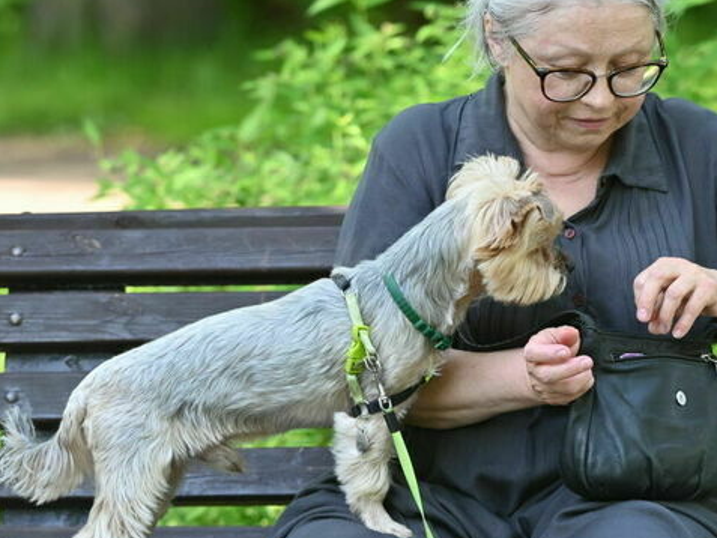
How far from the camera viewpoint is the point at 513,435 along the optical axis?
695 centimetres

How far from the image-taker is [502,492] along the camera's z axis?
22.7ft

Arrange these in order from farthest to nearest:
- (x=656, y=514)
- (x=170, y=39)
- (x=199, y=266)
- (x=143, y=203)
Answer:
(x=170, y=39), (x=143, y=203), (x=199, y=266), (x=656, y=514)

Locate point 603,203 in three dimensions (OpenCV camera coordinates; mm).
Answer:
(524, -140, 7108)

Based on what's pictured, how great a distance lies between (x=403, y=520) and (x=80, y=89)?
21.4 m

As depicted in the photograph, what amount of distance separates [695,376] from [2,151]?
18.9 m

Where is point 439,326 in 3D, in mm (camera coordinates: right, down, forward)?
(164, 117, 6716)

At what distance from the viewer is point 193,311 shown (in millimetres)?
8167

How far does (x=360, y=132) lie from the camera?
33.6 ft

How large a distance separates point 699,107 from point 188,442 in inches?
56.8

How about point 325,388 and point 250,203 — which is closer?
point 325,388

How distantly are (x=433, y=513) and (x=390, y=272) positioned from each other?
1.66 feet

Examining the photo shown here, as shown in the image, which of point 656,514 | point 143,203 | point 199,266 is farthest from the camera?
point 143,203

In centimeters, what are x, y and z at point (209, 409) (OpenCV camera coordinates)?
(-31, 29, 685)

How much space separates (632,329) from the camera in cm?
695

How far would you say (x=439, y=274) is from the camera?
21.8 ft

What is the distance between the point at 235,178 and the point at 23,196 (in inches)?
405

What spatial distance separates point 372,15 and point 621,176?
76.7 feet

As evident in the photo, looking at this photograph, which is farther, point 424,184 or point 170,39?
point 170,39

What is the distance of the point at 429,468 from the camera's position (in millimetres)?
7102

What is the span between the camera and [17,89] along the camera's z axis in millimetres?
28546

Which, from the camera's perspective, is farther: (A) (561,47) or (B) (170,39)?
(B) (170,39)

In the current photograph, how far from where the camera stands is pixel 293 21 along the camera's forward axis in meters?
36.0
